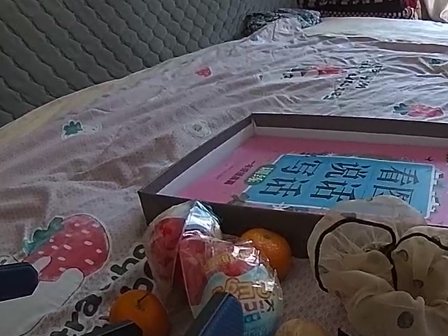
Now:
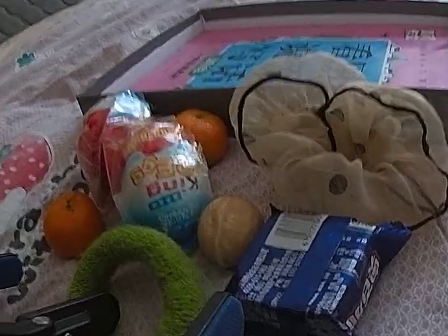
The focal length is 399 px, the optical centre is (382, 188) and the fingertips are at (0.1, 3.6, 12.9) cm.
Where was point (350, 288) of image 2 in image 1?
out of view
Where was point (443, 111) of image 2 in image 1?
out of view
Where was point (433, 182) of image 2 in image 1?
out of view
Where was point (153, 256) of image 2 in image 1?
out of view
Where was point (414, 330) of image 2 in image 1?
out of view
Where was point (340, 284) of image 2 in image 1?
out of view
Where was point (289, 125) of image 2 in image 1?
[359, 260]
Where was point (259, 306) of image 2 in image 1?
out of view
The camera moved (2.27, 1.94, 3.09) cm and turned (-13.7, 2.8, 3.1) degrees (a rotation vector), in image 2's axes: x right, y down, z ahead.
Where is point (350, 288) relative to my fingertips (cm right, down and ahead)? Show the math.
Same point in image 1: out of view, so can't triangulate
Depth: about 14.1 cm
Right of the camera = (x - centre x) * depth / focal length = (350 - 382) * 14.1 / 399 = -1.1 cm
Down from the camera = (y - centre y) * depth / focal length = (288 - 188) * 14.1 / 399 = 3.5 cm
Offset = (right, down, depth) - fingertips = (-1.1, 3.5, 14.1) - (0.1, 3.6, 12.9) = (-1.2, -0.1, 1.2) cm
Between the fingers? maybe
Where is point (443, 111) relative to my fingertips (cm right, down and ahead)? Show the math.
Same point in image 1: out of view, so can't triangulate
Depth: about 22.6 cm
Right of the camera = (x - centre x) * depth / focal length = (443 - 382) * 22.6 / 399 = 3.5 cm
Down from the camera = (y - centre y) * depth / focal length = (111 - 188) * 22.6 / 399 = -4.4 cm
Offset = (right, down, depth) - fingertips = (3.5, -4.4, 22.6) - (0.1, 3.6, 12.9) = (3.4, -8.0, 9.7) cm
Between the fingers? no
